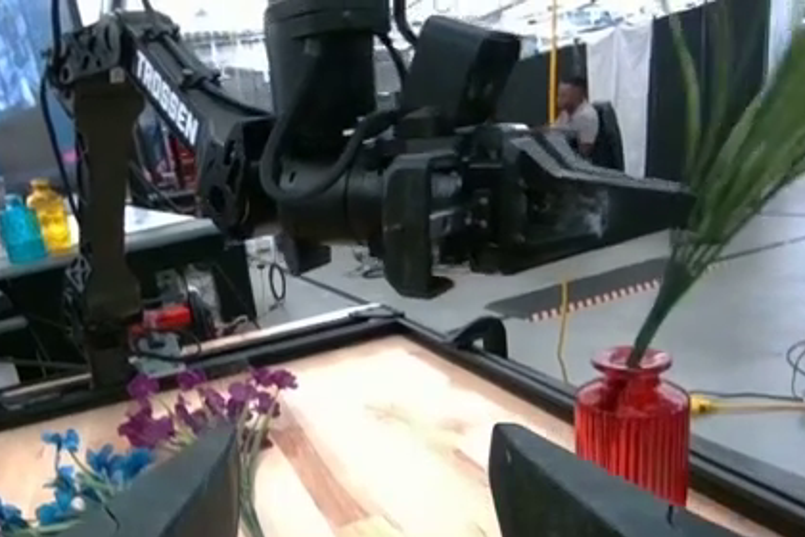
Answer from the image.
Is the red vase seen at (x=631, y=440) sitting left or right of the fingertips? right
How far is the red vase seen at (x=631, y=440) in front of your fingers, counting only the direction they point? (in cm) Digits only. 16.0
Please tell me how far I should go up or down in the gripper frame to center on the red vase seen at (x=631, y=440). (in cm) down by 8.4
